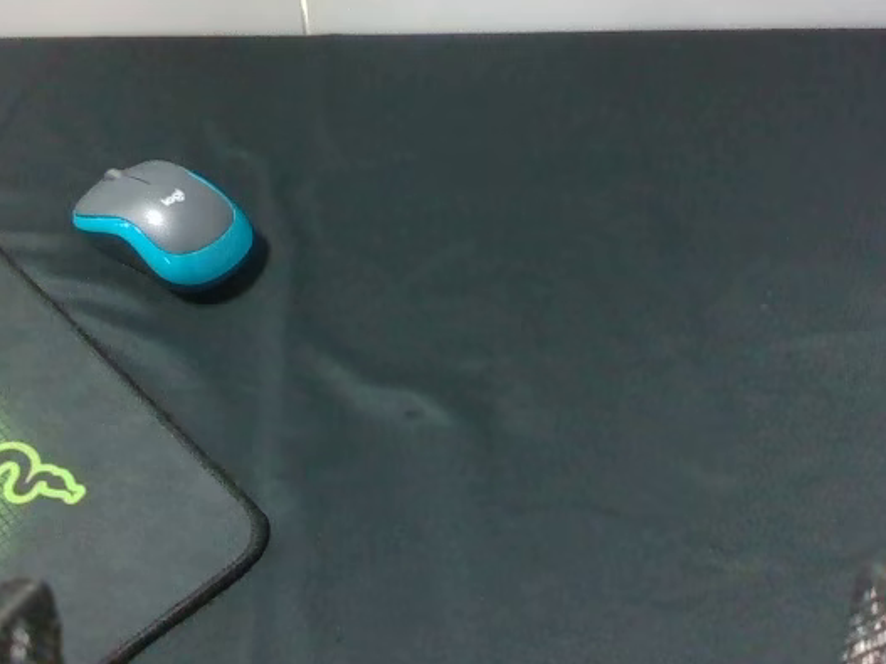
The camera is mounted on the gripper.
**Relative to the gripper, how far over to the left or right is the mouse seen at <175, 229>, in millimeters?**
Something like 110 mm to the left.

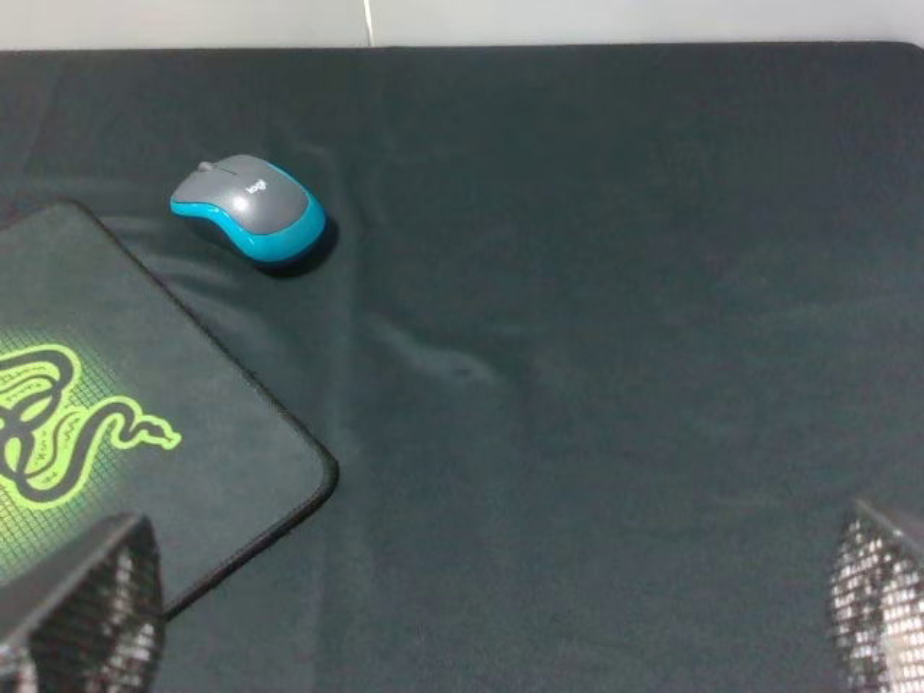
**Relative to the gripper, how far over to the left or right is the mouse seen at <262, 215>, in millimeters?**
Something like 108 mm to the left.

